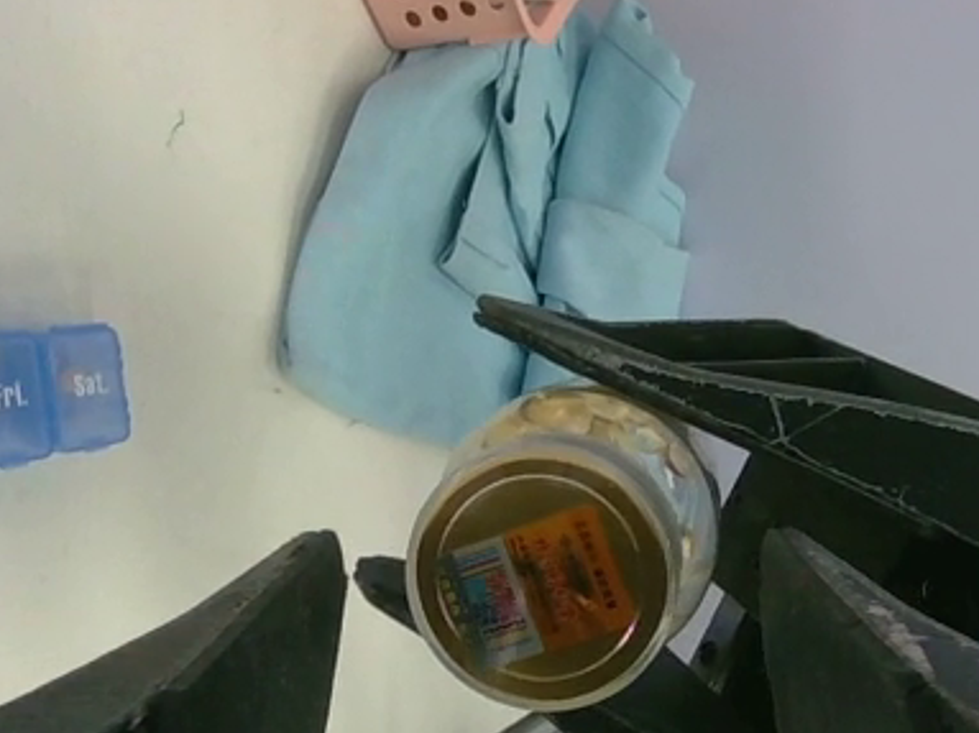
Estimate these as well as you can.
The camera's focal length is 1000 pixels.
Prompt: Set the gripper width for the bottle: how wide is it? Measure in mm.
Response: 41 mm.

Prompt: Estimate the camera's range to the bottle. Measure in mm.
Response: 143 mm.

